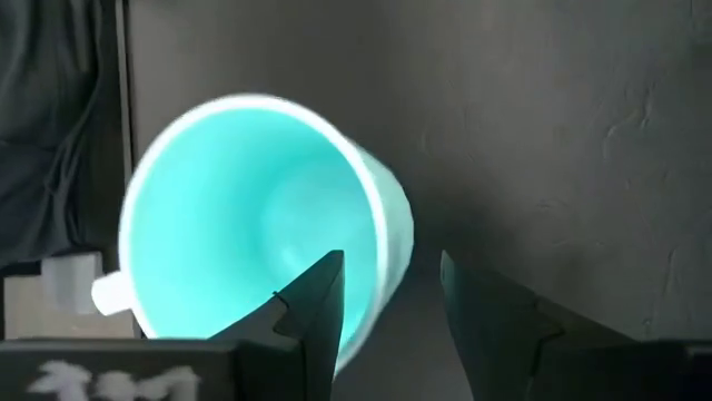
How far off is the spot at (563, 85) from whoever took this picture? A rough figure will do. The camera is 16 cm from the spot at (563, 85).
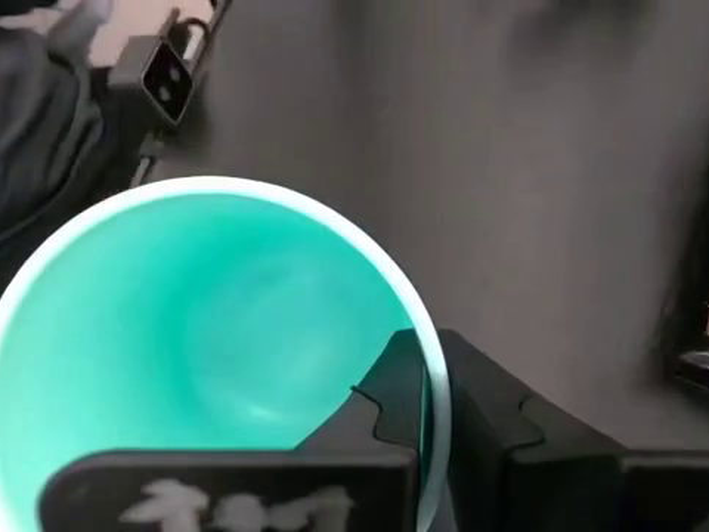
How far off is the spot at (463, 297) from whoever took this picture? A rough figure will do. The camera is 27 cm from the spot at (463, 297).
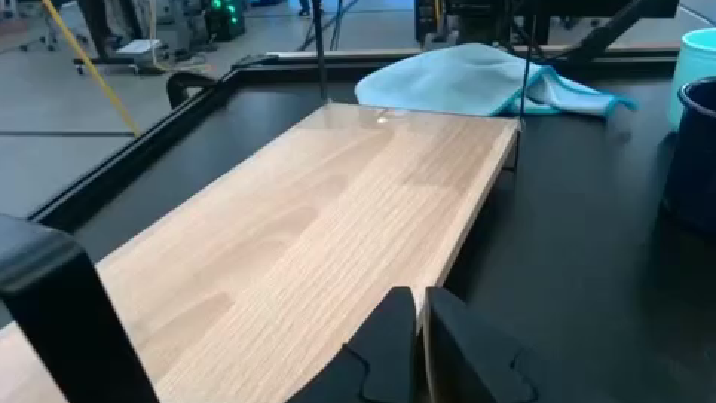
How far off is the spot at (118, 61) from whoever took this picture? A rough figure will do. The camera is 433 cm from the spot at (118, 61).
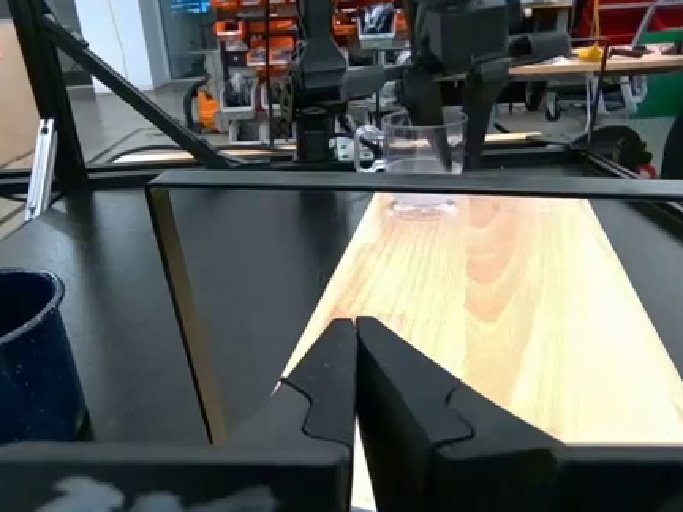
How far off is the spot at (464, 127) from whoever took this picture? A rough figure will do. The camera is 44 cm from the spot at (464, 127).
